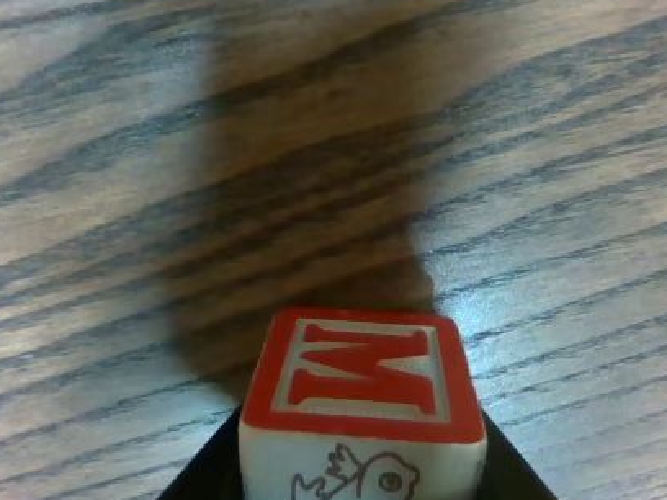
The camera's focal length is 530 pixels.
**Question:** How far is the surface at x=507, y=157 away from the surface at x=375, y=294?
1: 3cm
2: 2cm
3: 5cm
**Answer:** 1: 3cm

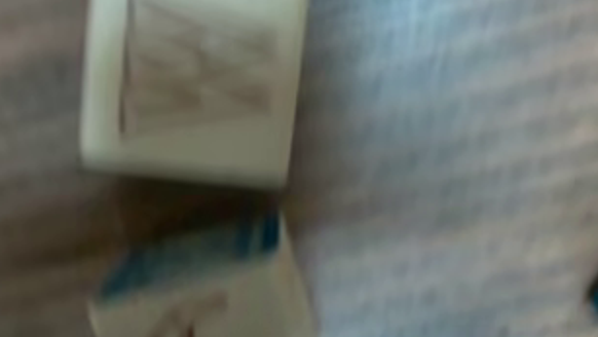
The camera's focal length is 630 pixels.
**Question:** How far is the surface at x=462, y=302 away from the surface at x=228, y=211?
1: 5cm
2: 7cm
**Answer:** 1: 5cm

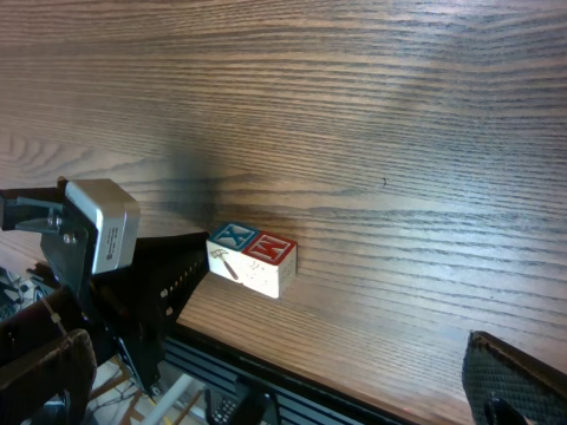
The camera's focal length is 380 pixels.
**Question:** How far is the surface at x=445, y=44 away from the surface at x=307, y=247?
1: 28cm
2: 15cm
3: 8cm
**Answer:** 2: 15cm

